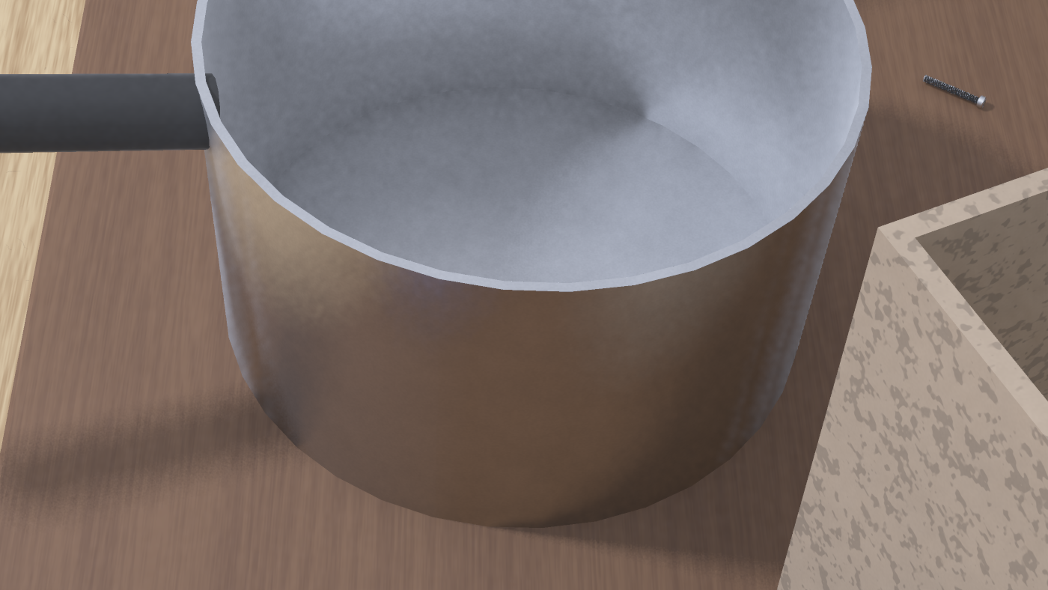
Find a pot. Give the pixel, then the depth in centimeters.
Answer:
(507, 195), 70.3 centimeters

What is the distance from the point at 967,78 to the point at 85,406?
35.1 centimetres

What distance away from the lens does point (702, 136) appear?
719 mm

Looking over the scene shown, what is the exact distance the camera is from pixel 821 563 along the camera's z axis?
0.479 meters

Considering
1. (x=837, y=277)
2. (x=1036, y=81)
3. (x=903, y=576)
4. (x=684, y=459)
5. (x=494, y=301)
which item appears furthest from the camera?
(x=1036, y=81)

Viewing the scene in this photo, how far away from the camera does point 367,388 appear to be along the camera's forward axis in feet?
1.902

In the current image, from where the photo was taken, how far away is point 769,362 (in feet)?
2.009

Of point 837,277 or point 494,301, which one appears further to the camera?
point 837,277

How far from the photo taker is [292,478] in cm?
62.5

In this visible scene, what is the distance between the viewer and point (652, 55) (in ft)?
2.330

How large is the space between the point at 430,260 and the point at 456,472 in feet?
0.350

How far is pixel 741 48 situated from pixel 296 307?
19.4cm

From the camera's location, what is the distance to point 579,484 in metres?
0.602

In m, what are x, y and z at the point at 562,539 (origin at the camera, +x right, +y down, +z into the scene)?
(0.012, 0.075, 0.616)

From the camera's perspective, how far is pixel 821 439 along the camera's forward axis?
45.9 cm

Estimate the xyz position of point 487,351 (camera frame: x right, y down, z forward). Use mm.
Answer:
(-10, 15, 550)

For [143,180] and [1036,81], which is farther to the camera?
[1036,81]
